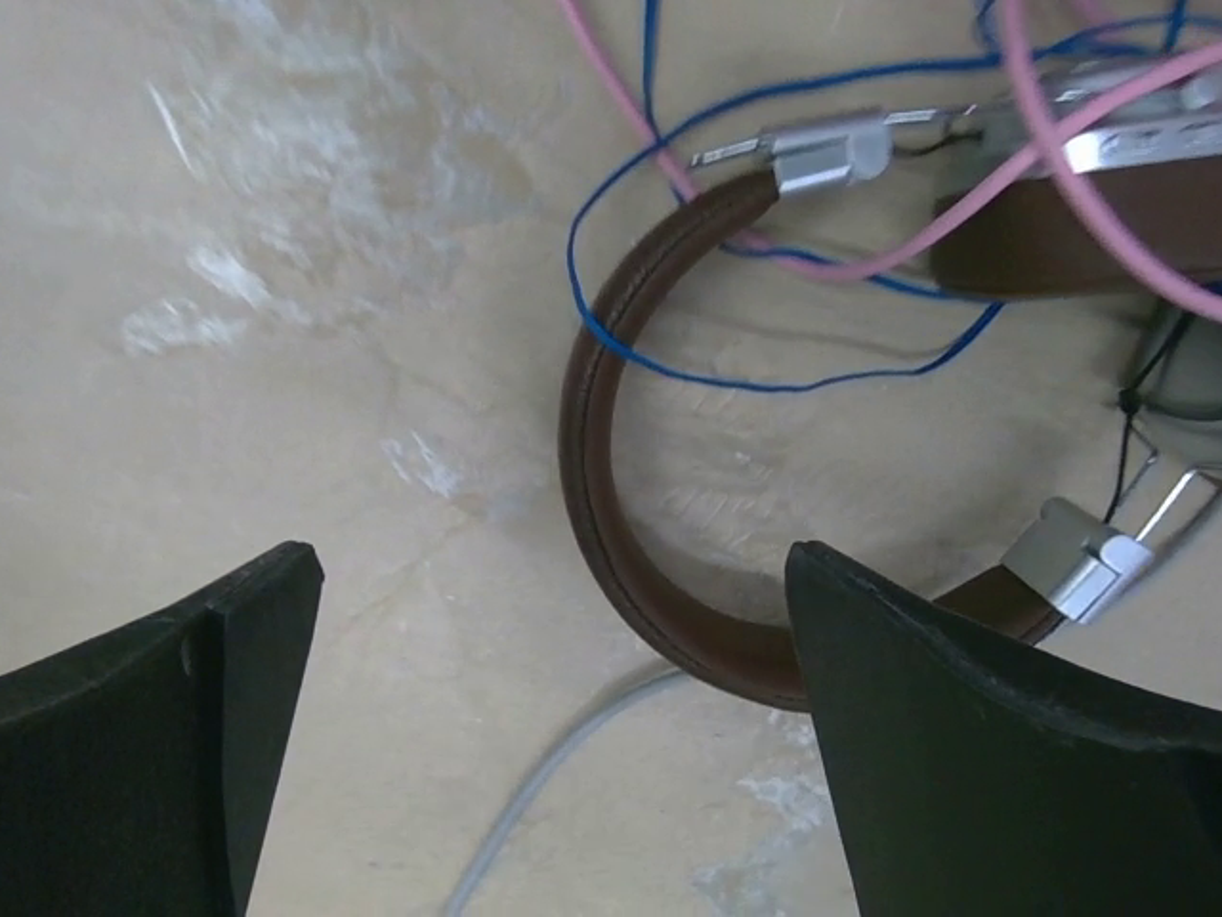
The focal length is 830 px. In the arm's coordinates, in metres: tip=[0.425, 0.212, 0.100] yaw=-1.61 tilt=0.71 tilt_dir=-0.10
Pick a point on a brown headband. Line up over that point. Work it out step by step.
Brown headband: at (732, 650)
Spot straight below the gripper: (539, 466)
Error right in the picture ≈ 0.052 m
Error up in the picture ≈ -0.047 m
Picture right, in the arm's axes = (cos(yaw), sin(yaw)) = (cos(-1.61), sin(-1.61)) = (-0.039, -0.999)
Picture up, in the arm's axes = (-sin(yaw), cos(yaw)) = (0.999, -0.039)
Move = error right × picture right + error up × picture up = 0.052 × (-0.039, -0.999) + (-0.047) × (0.999, -0.039) = (-0.049, -0.050) m
New position = tip + move = (0.425, 0.212) + (-0.049, -0.050) = (0.376, 0.162) m
Length of the move = √((-0.049)² + (-0.050)²) = 0.070 m
Lined up already (within 0.02 m)? 0.070 ≥ 0.02, so no
